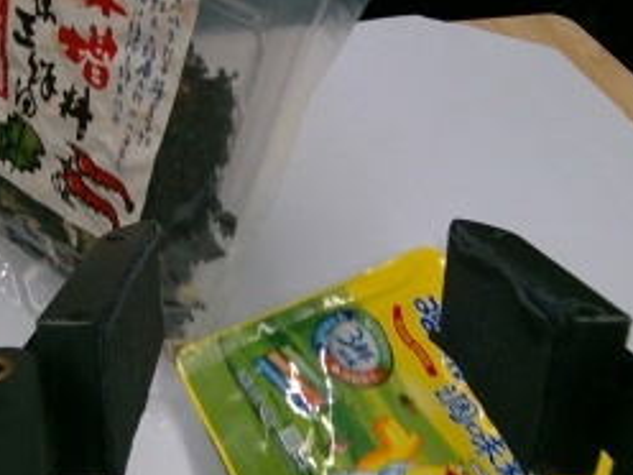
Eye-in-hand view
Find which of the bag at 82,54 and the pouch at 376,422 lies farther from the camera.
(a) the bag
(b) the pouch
b
